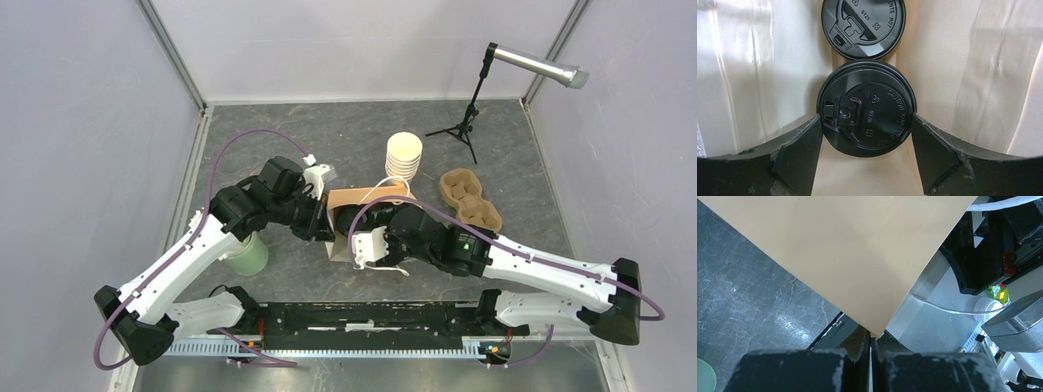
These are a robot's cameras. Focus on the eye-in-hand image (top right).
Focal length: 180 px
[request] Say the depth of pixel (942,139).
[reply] Roughly 9.1 centimeters.
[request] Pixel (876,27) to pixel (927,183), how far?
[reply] Roughly 11.3 centimeters.
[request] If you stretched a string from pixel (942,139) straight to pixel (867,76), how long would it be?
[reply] Roughly 6.7 centimeters.
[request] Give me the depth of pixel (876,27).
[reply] Roughly 13.2 centimeters.
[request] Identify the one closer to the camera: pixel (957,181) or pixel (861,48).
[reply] Pixel (957,181).
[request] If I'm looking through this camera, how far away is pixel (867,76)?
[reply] Roughly 13.0 centimeters.
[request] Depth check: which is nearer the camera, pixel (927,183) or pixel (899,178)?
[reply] Pixel (927,183).
